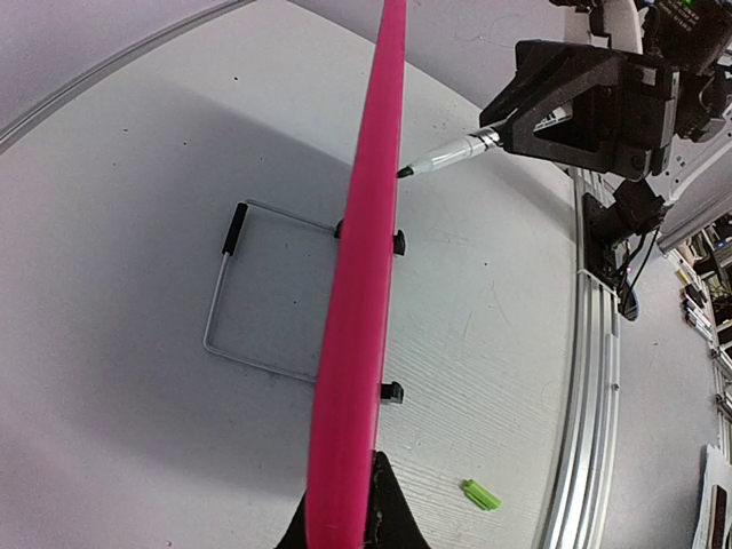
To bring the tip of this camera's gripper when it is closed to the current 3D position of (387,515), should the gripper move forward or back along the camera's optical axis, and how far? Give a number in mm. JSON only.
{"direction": "back", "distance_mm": 30}

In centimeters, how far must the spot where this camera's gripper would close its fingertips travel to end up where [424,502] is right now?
25.5

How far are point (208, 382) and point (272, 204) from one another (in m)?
0.19

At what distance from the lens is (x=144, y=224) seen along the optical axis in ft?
1.04

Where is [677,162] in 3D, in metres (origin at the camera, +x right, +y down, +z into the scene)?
(0.478, -0.155, 0.427)

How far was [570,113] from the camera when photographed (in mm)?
173

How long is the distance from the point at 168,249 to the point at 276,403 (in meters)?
0.16

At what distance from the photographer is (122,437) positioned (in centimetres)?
23.2

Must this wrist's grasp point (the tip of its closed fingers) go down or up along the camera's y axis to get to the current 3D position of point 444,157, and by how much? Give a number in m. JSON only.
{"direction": "up", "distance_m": 0.094}

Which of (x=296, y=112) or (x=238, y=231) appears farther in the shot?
(x=296, y=112)

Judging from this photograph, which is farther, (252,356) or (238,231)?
(238,231)

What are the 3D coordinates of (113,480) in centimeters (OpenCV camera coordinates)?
(-17.5, 15.4, 21.4)

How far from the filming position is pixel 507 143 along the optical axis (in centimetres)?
15.5

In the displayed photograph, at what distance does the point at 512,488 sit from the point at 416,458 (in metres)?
0.12

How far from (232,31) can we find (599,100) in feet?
1.82

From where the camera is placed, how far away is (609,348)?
0.46 metres

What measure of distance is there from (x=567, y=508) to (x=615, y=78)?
0.41 metres

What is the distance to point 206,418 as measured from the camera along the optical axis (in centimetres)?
26.4

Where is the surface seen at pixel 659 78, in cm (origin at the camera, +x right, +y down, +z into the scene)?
(15.7, -9.8, 14.2)

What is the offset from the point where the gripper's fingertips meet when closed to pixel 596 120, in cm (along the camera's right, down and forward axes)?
(13.2, -13.2, 8.2)

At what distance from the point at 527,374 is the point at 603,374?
14.2cm

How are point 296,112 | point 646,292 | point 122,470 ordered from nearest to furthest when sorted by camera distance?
point 122,470 < point 296,112 < point 646,292

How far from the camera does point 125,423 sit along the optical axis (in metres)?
0.24

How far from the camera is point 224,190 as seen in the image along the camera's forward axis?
36.8 centimetres

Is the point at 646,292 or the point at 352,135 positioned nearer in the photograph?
the point at 352,135

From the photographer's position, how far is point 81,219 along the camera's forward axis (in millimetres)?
295

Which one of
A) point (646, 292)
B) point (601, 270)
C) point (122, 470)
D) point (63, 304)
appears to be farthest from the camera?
point (646, 292)
